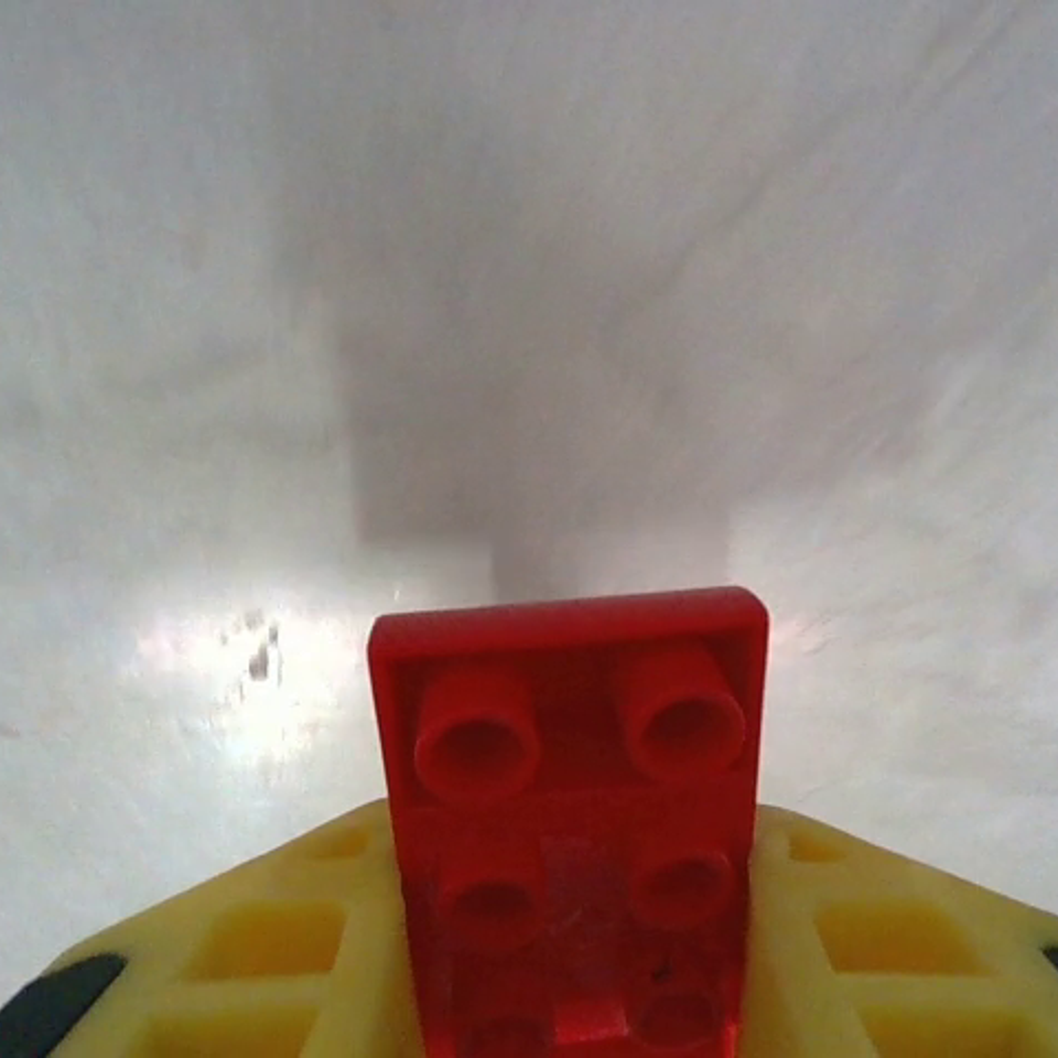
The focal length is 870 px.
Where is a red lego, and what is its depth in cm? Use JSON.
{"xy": [571, 743], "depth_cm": 7.2}
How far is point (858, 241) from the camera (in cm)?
12.2
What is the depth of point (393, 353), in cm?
11.8
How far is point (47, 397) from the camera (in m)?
0.113
